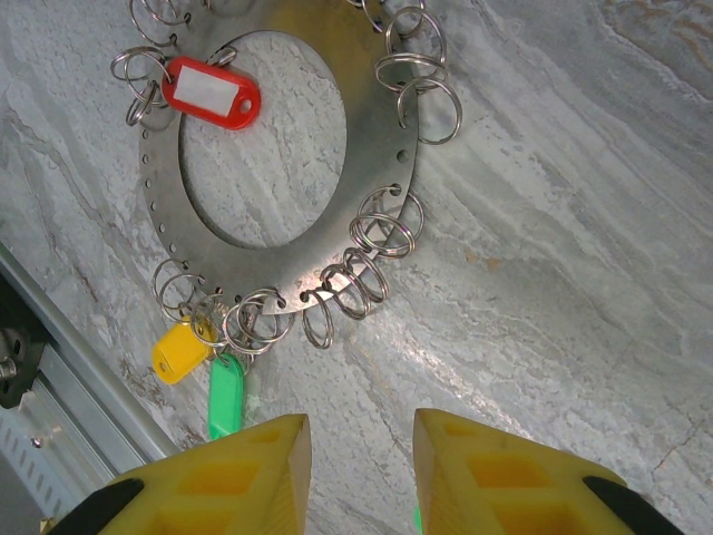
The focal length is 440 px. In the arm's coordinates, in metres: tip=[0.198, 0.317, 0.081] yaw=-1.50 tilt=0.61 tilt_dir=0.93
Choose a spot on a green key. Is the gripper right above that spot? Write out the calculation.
Green key: pixel (225, 395)
Going straight down, the gripper lands at: (450, 358)
Error right in the image ≈ -0.102 m
Error up in the image ≈ -0.026 m
Image right, in the arm's axes = (cos(yaw), sin(yaw)) = (cos(-1.50), sin(-1.50)) = (0.071, -0.997)
Image up, in the arm's axes = (-sin(yaw), cos(yaw)) = (0.997, 0.071)
Move = error right × image right + error up × image up = -0.102 × (0.071, -0.997) + (-0.026) × (0.997, 0.071) = (-0.033, 0.100) m
Goal = tip + move = (0.198, 0.317) + (-0.033, 0.100) = (0.165, 0.417) m
Distance to move = √((-0.033)² + 0.100²) = 0.105 m
Lined up (within 0.02 m)? 0.105 ≥ 0.02, so no
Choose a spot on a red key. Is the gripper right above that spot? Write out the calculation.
Red key: pixel (213, 91)
Going straight down, the gripper lands at: (450, 358)
Error right in the image ≈ -0.096 m
Error up in the image ≈ 0.105 m
Image right, in the arm's axes = (cos(yaw), sin(yaw)) = (cos(-1.50), sin(-1.50)) = (0.071, -0.997)
Image up, in the arm's axes = (-sin(yaw), cos(yaw)) = (0.997, 0.071)
Move = error right × image right + error up × image up = -0.096 × (0.071, -0.997) + 0.105 × (0.997, 0.071) = (0.098, 0.103) m
Goal = tip + move = (0.198, 0.317) + (0.098, 0.103) = (0.296, 0.420) m
Distance to move = √(0.098² + 0.103²) = 0.142 m
Lined up (within 0.02 m)? 0.142 ≥ 0.02, so no
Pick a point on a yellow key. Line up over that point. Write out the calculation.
Yellow key: pixel (179, 354)
Going straight down, the gripper lands at: (450, 358)
Error right in the image ≈ -0.129 m
Error up in the image ≈ -0.010 m
Image right, in the arm's axes = (cos(yaw), sin(yaw)) = (cos(-1.50), sin(-1.50)) = (0.071, -0.997)
Image up, in the arm's axes = (-sin(yaw), cos(yaw)) = (0.997, 0.071)
Move = error right × image right + error up × image up = -0.129 × (0.071, -0.997) + (-0.010) × (0.997, 0.071) = (-0.019, 0.128) m
Goal = tip + move = (0.198, 0.317) + (-0.019, 0.128) = (0.179, 0.445) m
Distance to move = √((-0.019)² + 0.128²) = 0.129 m
Lined up before the move (within 0.02 m)? 0.129 ≥ 0.02, so no
